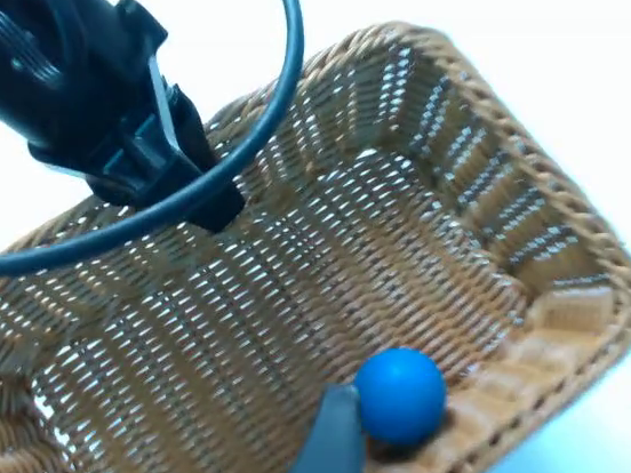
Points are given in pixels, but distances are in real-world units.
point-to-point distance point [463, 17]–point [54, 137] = 380 mm
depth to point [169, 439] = 380 mm
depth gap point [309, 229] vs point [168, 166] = 152 mm
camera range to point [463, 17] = 548 mm
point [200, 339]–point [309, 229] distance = 91 mm
